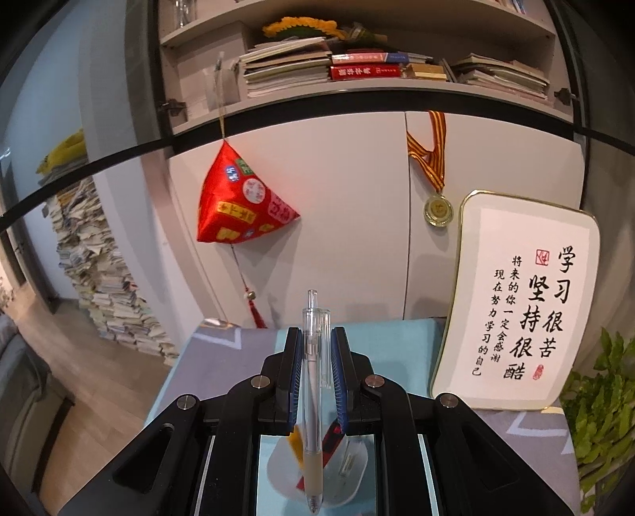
Measured from the camera, point 154,264 is 54.6 cm away.
From the lens, point 226,378 is about 31.5 cm away.
The estimated distance from point 114,186 to point 110,315 is 88.5 cm.
